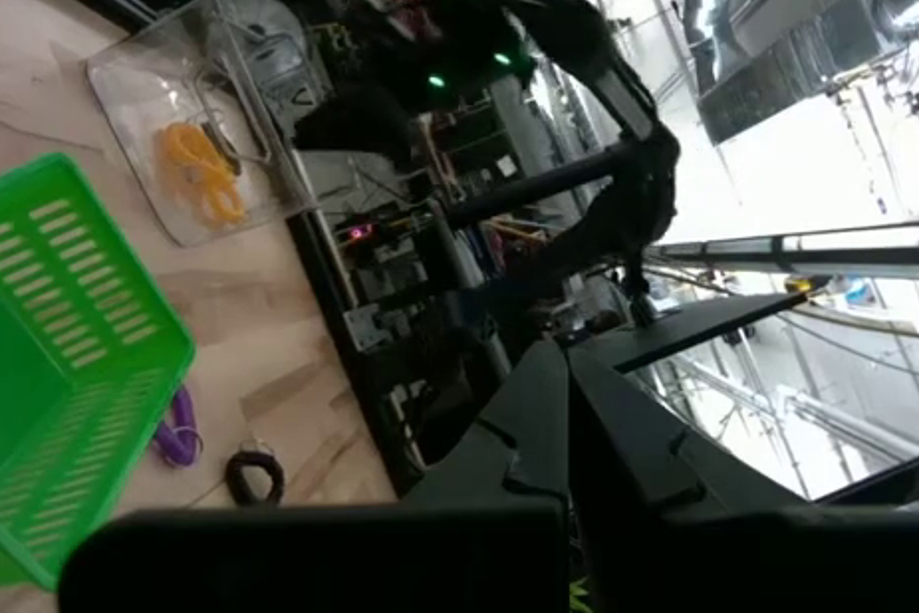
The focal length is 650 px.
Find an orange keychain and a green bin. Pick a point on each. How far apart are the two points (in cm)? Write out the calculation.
Orange keychain: at (199, 177), depth ~ 53.3 cm
Green bin: at (32, 344), depth ~ 31.1 cm
Offset across the image ~ 11.3 cm
Depth offset = 53.3 - 31.1 = 22.2 cm
Distance = sqrt(offset across the image**2 + depth offset**2) = sqrt(11.3**2 + 22.2**2) = 24.9 cm
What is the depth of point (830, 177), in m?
3.239
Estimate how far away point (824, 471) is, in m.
3.775
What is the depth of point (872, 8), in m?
2.409
